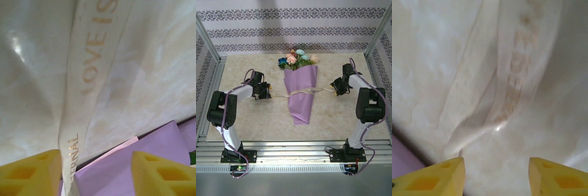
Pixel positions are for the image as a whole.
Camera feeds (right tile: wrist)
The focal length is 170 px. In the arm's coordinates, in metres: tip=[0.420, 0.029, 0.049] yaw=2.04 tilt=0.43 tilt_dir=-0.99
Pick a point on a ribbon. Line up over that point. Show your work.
Ribbon: at (512, 84)
Where the gripper would land: (517, 128)
Offset right in the picture ≈ -0.006 m
Offset up in the picture ≈ 0.034 m
Picture right, in the arm's axes = (cos(yaw), sin(yaw)) = (cos(2.04), sin(2.04)) = (-0.452, 0.892)
Picture up, in the arm's axes = (-sin(yaw), cos(yaw)) = (-0.892, -0.452)
Move = offset right × picture right + offset up × picture up = -0.006 × (-0.452, 0.892) + 0.034 × (-0.892, -0.452) = (-0.028, -0.021) m
Target = tip + move = (0.420, 0.029) + (-0.028, -0.021) = (0.392, 0.008) m
Length of the move = √((-0.028)² + (-0.021)²) = 0.035 m
Lined up to begin with (within 0.02 m)? 0.035 ≥ 0.02, so no
